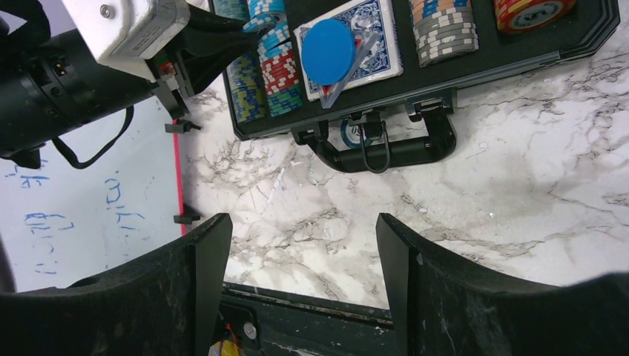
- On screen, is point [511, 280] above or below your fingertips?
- Below.
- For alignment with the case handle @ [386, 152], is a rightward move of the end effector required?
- Yes.
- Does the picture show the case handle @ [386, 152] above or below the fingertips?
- Above.
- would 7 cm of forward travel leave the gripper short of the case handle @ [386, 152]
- Yes.
